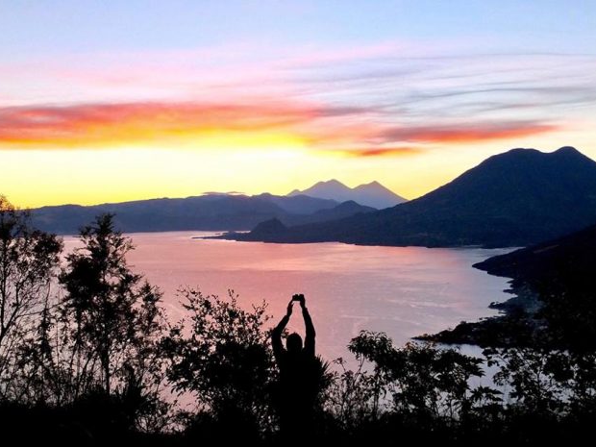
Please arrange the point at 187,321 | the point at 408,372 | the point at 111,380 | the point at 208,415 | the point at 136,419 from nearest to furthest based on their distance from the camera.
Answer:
the point at 208,415 < the point at 136,419 < the point at 408,372 < the point at 111,380 < the point at 187,321

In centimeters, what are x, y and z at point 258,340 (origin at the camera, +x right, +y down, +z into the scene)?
(-169, 495, 2362)

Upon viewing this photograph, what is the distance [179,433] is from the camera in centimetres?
1846

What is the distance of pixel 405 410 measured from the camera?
18552 mm

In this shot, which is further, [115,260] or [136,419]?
[115,260]

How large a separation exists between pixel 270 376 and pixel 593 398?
11.0m

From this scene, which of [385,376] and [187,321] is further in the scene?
[187,321]

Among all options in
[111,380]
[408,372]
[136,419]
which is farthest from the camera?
[111,380]

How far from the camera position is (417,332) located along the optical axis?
7745cm

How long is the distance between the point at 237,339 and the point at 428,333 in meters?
57.7

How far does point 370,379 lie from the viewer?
2654 centimetres

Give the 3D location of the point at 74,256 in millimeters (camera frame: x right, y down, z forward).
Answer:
(-10784, 1578, 26812)

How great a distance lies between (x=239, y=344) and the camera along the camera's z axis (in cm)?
2267

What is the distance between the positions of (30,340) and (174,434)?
12356 millimetres

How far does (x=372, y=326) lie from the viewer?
79881 mm

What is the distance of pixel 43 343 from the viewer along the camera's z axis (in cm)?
2600

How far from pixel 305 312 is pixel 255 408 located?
14.6 m

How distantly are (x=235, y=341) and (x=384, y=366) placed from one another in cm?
715

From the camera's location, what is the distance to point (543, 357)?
1914 cm

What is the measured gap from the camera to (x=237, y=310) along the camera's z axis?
24.5m

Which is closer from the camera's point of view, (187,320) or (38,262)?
(38,262)

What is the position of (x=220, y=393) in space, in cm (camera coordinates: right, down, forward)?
(-306, 673, 2211)

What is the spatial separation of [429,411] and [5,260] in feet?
62.2
